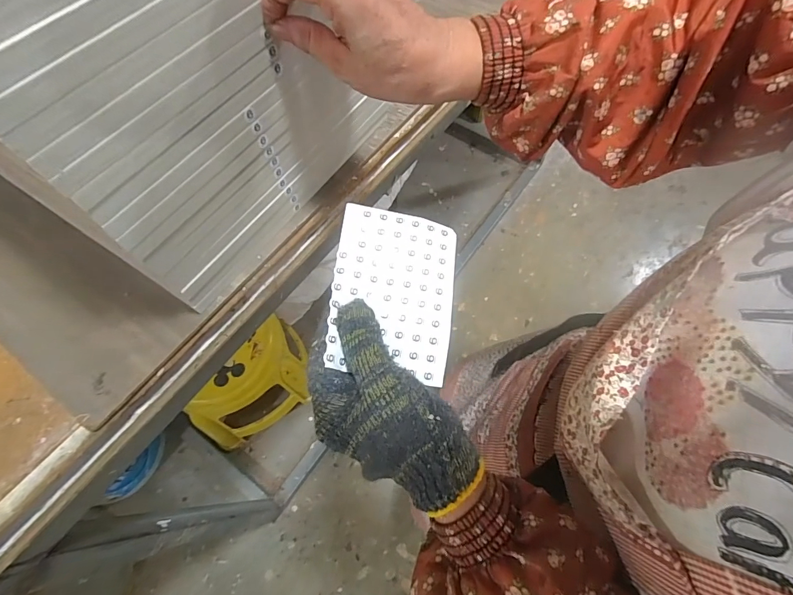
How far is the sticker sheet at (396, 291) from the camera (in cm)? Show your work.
Opposite edges: (371, 206), (345, 371)
Actual size: about 11.5 cm
Apparent size = sqrt((371 - 345)^2 + (371 - 206)^2) = 167 px
Focal length: about 390 px
Distance = focal length * actual size / apparent size = 390 * 11.5 / 167 = 26.9 cm
